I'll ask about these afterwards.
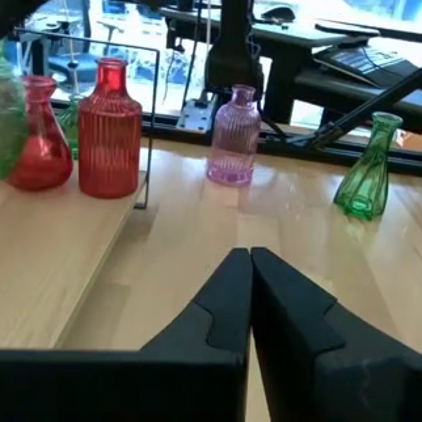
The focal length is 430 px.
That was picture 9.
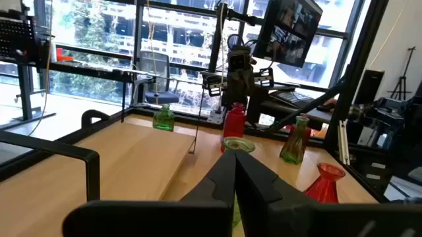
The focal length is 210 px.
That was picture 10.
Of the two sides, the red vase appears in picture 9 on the left.
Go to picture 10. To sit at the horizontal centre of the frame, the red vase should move left.
